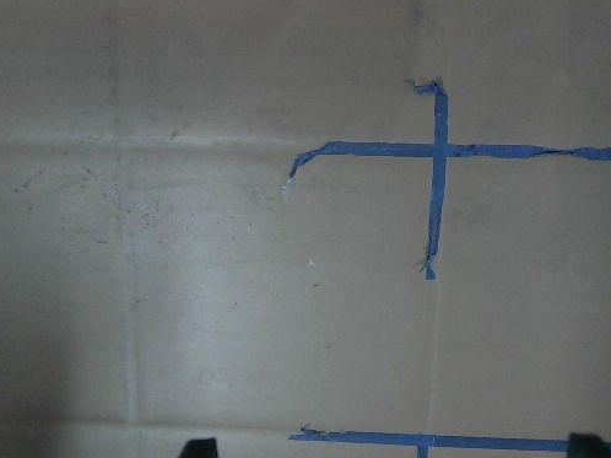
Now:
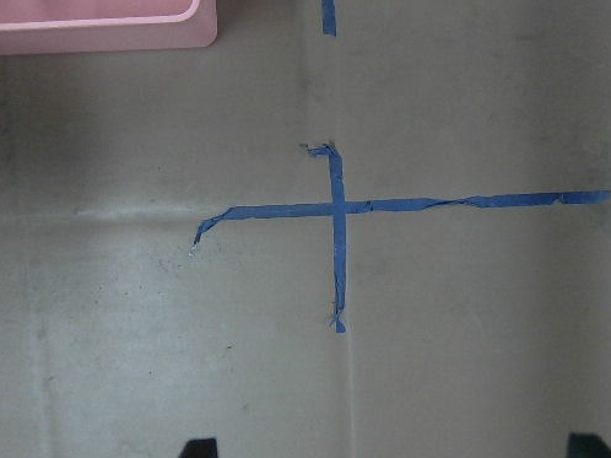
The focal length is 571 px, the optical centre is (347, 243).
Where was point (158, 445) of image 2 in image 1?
[239, 375]
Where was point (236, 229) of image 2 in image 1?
[332, 164]
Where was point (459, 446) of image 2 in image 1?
[540, 404]
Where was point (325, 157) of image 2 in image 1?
[432, 95]
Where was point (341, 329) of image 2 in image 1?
[431, 276]
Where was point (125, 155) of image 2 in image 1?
[226, 80]
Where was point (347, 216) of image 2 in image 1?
[449, 159]
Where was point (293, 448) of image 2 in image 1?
[372, 391]
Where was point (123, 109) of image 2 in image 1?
[227, 32]
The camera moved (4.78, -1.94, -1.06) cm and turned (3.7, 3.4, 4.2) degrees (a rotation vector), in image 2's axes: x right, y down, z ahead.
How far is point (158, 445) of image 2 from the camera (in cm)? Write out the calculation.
Match in image 1: (239, 375)
Lens distortion: small
With the camera's turn undone = (239, 375) rotated by (-3.7, -3.4, -4.2) degrees = (213, 426)
Disparity in x = 213 - 158 = 55 px
Pixels from centre = 213 - 347 = -134 px
Depth = (focal length * move right - pixels from centre * move ahead) / disparity = (571 * 4.78 - (-134) * (-1.06)) / 55 = (2729.38 - 142.04) / 55 = 2587.34 / 55 = 47.0 cm
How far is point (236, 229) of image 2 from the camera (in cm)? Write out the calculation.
Match in image 1: (332, 164)
Lens distortion: small
With the camera's turn undone = (332, 164) rotated by (-3.7, -3.4, -4.2) degrees = (294, 204)
Disparity in x = 294 - 236 = 58 px
Pixels from centre = 294 - 347 = -53 px
Depth = (focal length * move right - pixels from centre * move ahead) / disparity = (571 * 4.78 - (-53) * (-1.06)) / 58 = (2729.38 - 56.18) / 58 = 2673.2 / 58 = 46.1 cm
